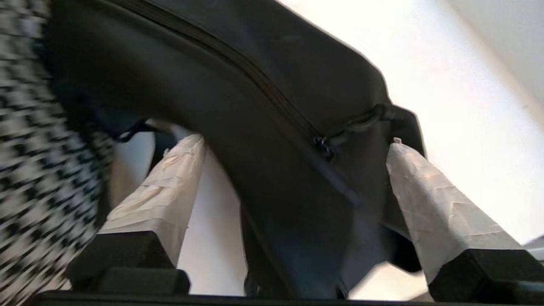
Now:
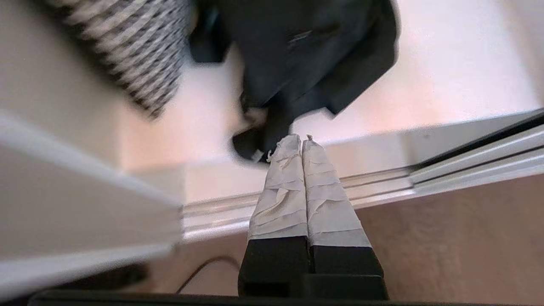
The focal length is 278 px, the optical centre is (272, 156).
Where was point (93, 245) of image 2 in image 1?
out of view
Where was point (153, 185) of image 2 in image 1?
out of view
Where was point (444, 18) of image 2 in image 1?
[451, 104]
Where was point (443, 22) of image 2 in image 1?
[451, 108]
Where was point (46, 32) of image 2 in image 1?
out of view
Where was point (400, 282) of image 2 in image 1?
out of view
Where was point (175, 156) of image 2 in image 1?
out of view
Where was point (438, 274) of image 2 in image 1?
out of view
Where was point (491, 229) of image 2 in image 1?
out of view
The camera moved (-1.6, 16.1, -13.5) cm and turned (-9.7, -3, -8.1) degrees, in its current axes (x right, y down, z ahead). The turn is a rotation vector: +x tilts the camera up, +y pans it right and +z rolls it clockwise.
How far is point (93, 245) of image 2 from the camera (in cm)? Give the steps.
In image 1: out of view, so can't triangulate
Depth ~ 34.2 cm
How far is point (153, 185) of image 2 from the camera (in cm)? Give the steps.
In image 1: out of view, so can't triangulate
Depth ~ 55.6 cm
